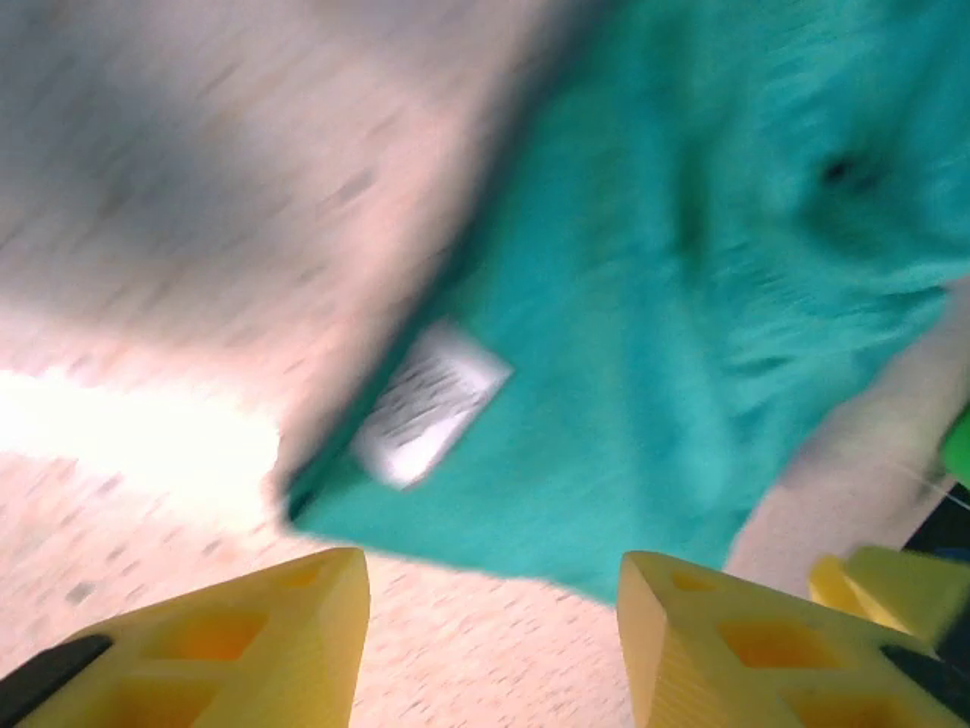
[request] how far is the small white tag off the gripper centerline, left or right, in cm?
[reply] 1.0 cm left.
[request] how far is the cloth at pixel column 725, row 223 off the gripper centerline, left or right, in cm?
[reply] 5.8 cm right.
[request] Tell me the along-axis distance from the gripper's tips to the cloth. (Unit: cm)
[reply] About 8.3 cm.
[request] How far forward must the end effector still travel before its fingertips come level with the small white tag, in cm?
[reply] About 4.6 cm.
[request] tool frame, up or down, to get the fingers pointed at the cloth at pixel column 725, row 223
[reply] Up.
